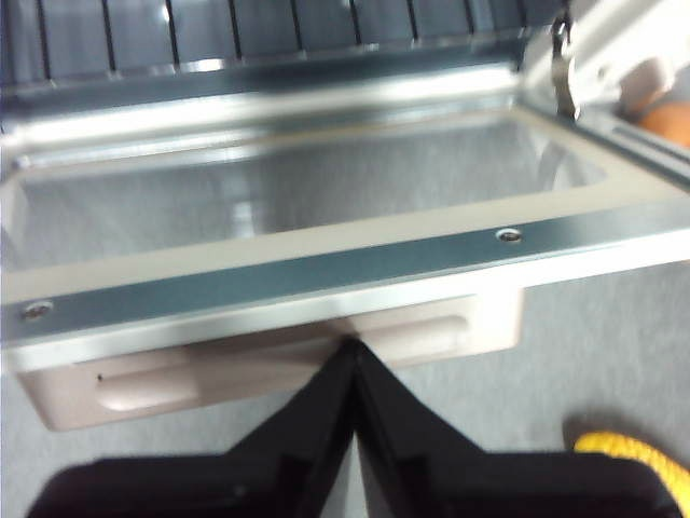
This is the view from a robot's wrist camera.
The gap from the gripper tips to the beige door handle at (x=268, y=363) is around 2.8 cm.
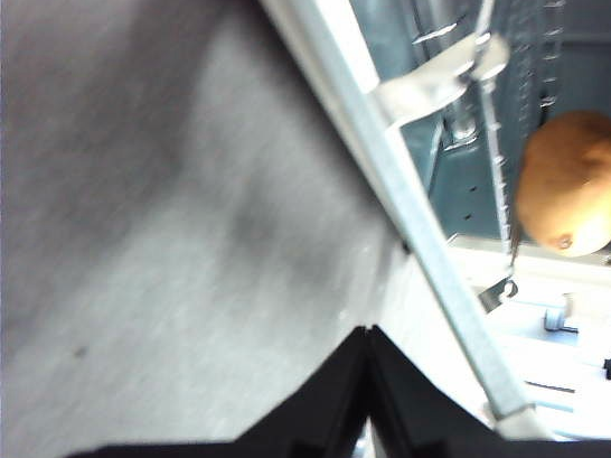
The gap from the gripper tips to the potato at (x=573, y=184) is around 17.9 cm.
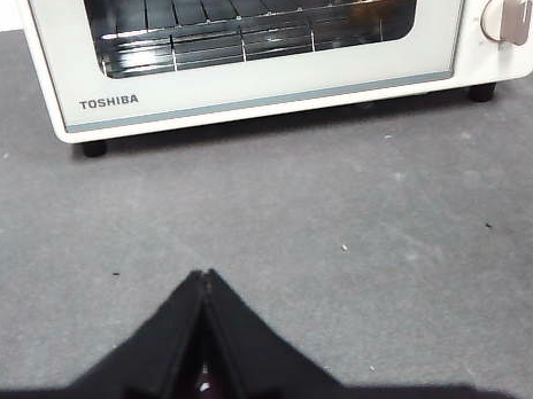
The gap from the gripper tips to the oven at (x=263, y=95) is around 28.6 cm.
